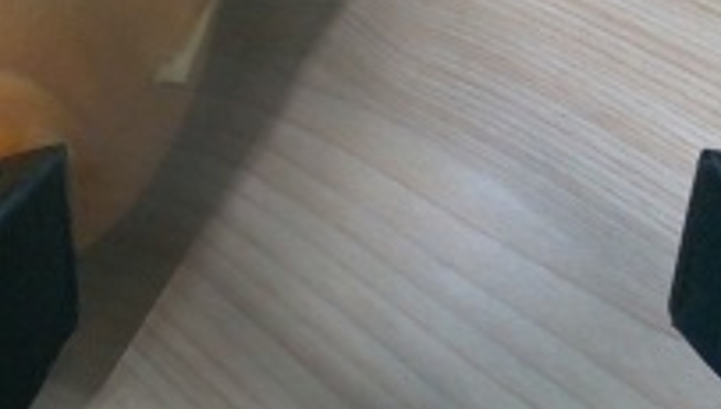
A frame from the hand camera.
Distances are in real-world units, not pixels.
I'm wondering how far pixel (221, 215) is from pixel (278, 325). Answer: 1.1in
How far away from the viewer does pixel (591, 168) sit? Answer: 6.6in
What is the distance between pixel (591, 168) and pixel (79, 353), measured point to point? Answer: 4.5in
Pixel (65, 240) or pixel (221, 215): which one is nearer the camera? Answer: pixel (65, 240)
